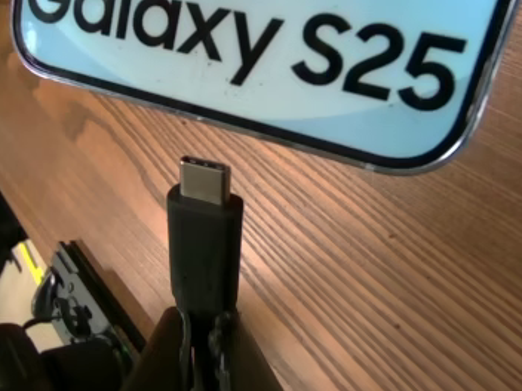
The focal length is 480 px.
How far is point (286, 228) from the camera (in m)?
0.34
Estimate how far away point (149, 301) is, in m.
0.43
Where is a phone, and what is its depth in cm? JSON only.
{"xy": [288, 12], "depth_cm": 6.0}
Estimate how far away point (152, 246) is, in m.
0.43
